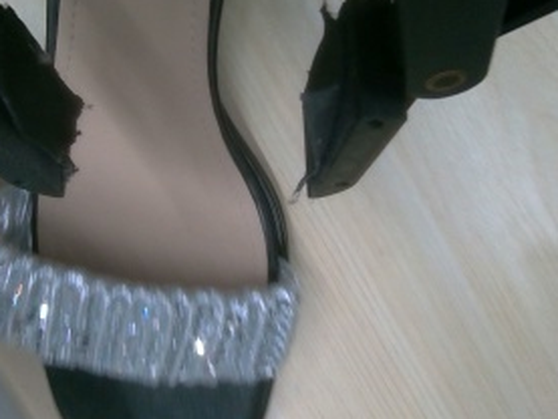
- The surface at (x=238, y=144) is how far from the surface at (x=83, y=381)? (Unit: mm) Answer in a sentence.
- I get 100 millimetres.
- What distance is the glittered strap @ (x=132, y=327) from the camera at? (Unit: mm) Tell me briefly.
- Looks like 129 millimetres.
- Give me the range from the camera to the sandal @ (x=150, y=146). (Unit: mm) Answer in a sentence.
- It's roughly 150 millimetres from the lens.
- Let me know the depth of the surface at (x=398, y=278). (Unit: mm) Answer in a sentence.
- That's 164 millimetres.
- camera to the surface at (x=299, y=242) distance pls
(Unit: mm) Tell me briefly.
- 160 millimetres or so.
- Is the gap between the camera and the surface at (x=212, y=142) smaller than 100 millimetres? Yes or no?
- no
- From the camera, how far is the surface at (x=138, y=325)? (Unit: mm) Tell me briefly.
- Approximately 129 millimetres.
